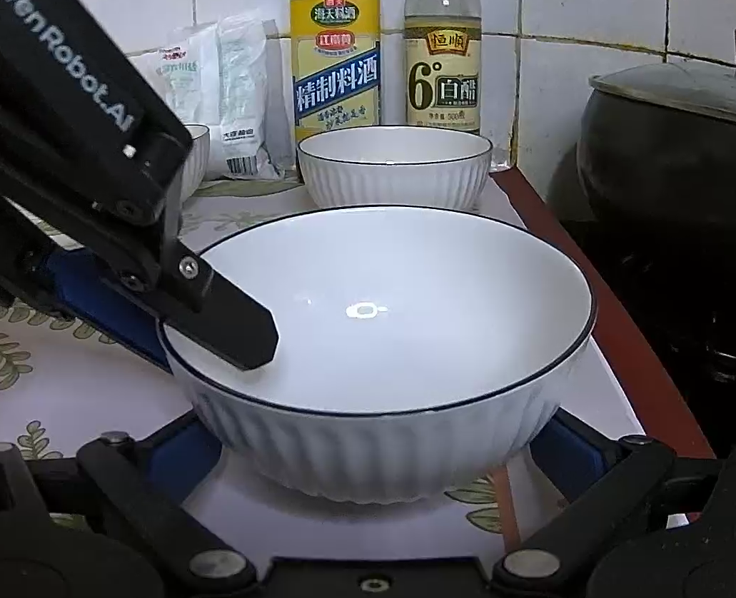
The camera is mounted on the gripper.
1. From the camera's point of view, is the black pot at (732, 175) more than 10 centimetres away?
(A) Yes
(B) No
(A) Yes
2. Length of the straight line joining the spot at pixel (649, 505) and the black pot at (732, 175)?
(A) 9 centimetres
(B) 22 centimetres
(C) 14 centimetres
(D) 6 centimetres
(B) 22 centimetres
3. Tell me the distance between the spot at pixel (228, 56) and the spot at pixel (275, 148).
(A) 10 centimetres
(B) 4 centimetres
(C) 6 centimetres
(A) 10 centimetres
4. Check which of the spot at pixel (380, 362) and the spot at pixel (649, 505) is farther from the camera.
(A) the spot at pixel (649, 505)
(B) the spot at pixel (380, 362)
(B) the spot at pixel (380, 362)
